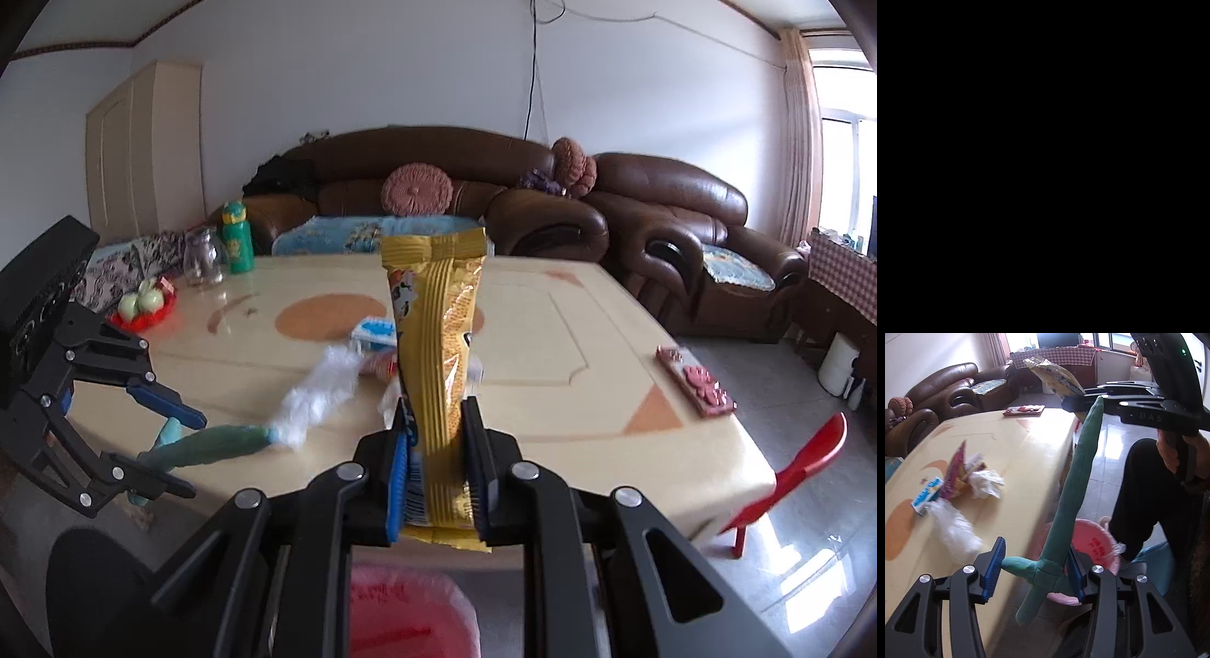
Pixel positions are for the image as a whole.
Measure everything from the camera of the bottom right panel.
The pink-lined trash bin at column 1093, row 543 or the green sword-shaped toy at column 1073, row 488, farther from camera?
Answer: The pink-lined trash bin
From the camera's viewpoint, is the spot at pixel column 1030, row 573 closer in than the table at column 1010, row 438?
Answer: Yes
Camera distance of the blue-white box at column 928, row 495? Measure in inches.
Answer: 12.0 inches
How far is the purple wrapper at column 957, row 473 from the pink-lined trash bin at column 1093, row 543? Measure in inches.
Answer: 18.4 inches
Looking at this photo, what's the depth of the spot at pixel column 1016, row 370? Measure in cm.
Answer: 175.2 centimeters
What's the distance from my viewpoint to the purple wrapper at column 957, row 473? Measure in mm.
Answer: 248 millimeters
